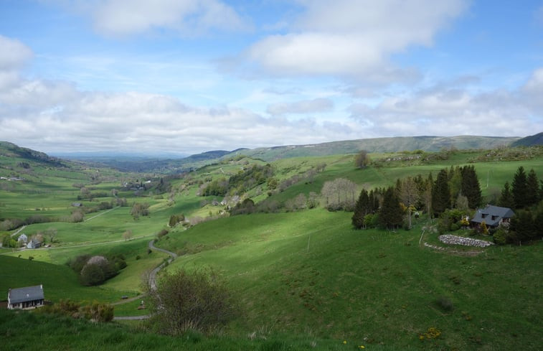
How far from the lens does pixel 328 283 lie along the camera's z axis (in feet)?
153

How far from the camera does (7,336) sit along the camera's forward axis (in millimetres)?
10781

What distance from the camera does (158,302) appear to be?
32.9 metres

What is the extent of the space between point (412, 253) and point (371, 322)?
19781 mm

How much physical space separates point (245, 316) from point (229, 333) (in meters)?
30.1

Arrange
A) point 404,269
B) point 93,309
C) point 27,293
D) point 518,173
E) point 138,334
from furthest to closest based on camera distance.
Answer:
1. point 27,293
2. point 518,173
3. point 404,269
4. point 93,309
5. point 138,334

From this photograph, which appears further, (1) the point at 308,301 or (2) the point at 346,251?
(2) the point at 346,251

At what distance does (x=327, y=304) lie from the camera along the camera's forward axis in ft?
132

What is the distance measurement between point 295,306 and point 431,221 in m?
38.5

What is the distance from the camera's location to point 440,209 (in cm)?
6519

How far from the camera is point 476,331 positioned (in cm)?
2778

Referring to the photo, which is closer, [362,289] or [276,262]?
[362,289]

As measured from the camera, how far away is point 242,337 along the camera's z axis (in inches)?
490

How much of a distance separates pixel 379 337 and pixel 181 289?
833 inches

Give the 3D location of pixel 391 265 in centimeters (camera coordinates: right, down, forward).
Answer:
(1931, 1446, 4644)

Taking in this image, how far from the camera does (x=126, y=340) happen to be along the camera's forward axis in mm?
10250

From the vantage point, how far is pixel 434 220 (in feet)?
207

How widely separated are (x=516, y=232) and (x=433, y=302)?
65.0ft

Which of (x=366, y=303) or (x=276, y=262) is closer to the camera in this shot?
(x=366, y=303)

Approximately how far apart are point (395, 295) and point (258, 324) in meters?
19.0

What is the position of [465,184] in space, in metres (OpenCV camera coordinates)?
(45.01, 2.16, 66.69)

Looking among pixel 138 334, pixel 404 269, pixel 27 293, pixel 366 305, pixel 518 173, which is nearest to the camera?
pixel 138 334

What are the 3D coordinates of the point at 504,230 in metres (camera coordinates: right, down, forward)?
(35.64, 8.44, 44.03)
